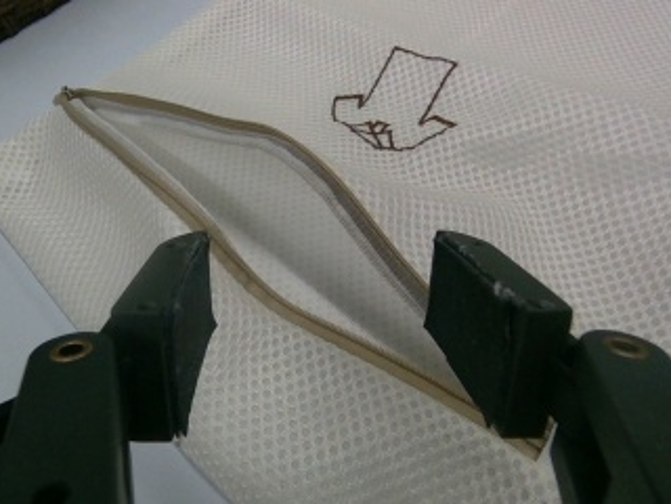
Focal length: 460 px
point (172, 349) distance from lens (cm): 7.0
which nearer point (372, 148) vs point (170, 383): point (170, 383)
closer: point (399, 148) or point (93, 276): point (93, 276)
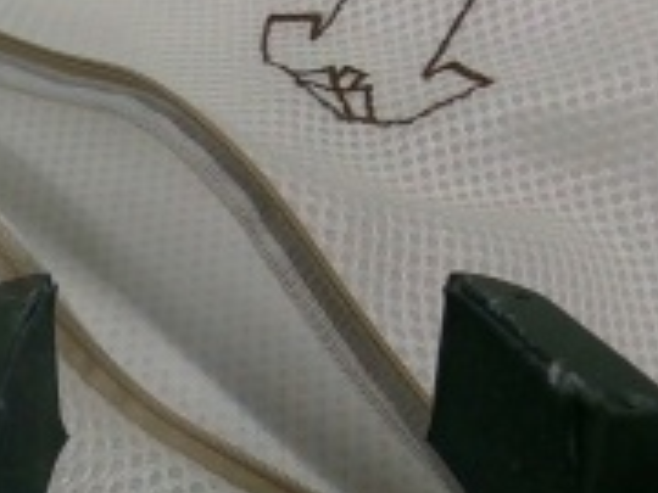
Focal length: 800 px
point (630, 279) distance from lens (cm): 17.9
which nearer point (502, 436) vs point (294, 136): point (502, 436)
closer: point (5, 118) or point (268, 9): point (5, 118)
